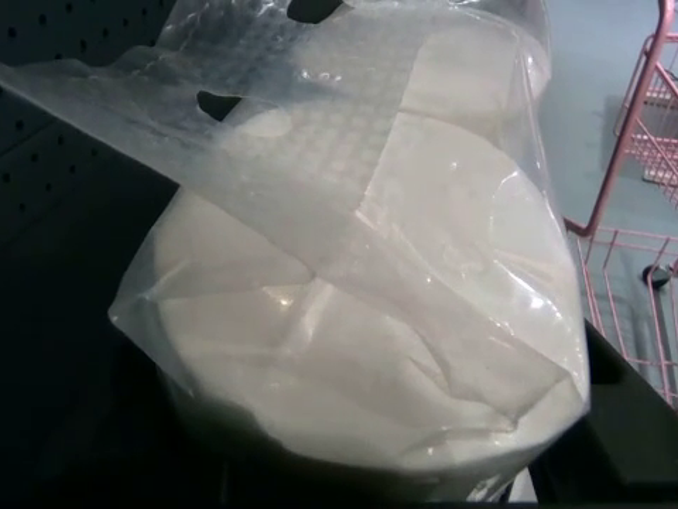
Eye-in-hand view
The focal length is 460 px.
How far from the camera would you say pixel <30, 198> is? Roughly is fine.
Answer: It's roughly 34 cm from the lens.
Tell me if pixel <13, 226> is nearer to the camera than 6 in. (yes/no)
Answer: no
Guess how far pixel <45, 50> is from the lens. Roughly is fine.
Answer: I'd say 31 cm.
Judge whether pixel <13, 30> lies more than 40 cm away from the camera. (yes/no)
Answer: no
